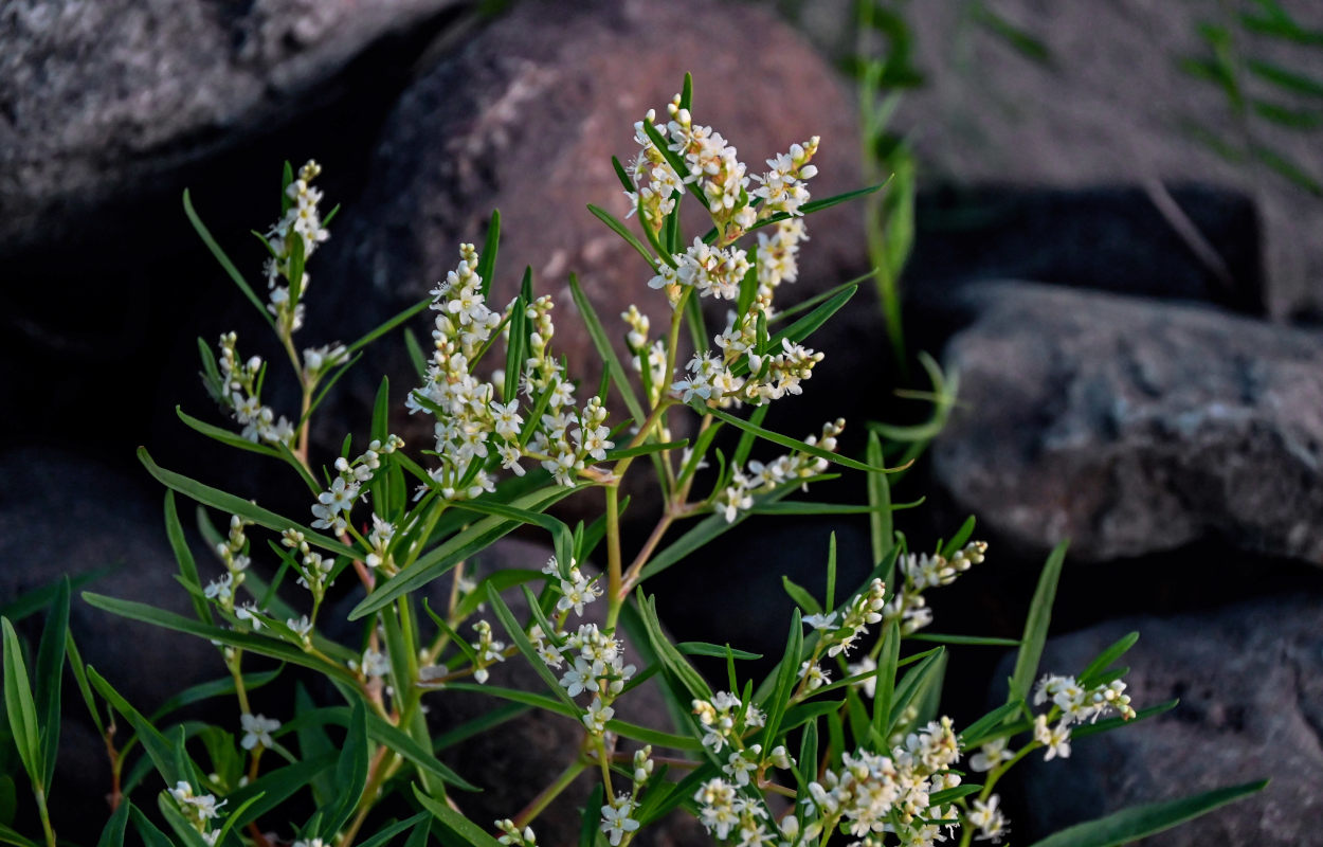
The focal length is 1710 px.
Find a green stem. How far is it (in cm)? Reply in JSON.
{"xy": [614, 555], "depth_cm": 36.8}
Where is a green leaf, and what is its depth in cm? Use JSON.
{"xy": [217, 634], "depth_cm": 36.1}
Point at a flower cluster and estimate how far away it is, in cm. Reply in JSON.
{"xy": [726, 259], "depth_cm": 32.5}
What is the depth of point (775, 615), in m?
0.50
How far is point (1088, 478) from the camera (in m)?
0.49
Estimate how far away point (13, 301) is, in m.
0.52
